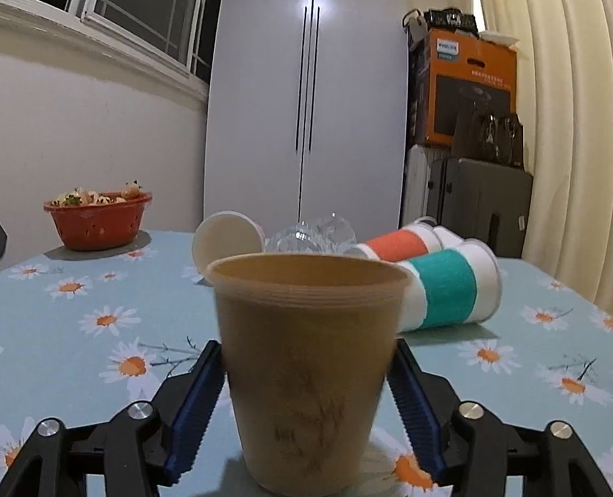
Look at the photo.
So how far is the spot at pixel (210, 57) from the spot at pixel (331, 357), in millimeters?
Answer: 1839 millimeters
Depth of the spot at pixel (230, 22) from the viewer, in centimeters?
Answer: 142.7 centimeters
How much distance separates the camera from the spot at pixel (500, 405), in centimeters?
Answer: 15.9 centimeters
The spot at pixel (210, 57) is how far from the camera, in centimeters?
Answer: 150.1 centimeters
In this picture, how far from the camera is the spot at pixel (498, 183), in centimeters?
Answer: 104.7 centimeters
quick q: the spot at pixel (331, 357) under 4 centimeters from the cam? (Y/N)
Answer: N
